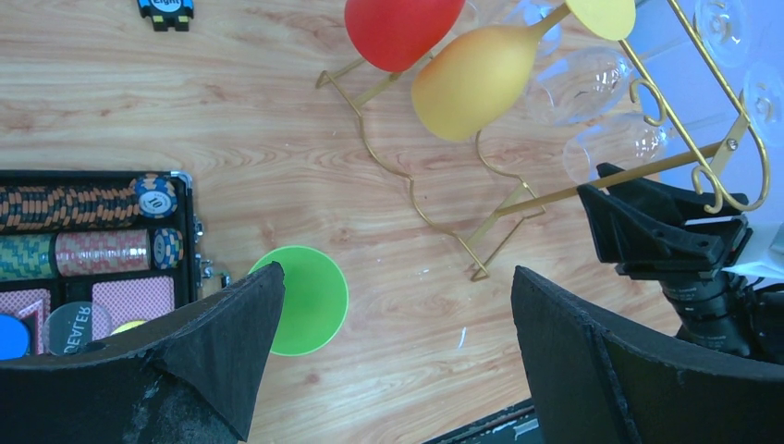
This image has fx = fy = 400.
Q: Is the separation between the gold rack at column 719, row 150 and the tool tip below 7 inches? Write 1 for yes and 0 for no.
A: 0
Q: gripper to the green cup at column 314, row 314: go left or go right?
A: Left.
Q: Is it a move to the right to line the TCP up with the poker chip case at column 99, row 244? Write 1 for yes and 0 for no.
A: 0
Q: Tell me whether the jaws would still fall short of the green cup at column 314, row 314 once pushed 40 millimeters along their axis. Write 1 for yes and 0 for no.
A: 1
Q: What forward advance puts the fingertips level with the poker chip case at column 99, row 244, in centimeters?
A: About 12.9 centimeters.
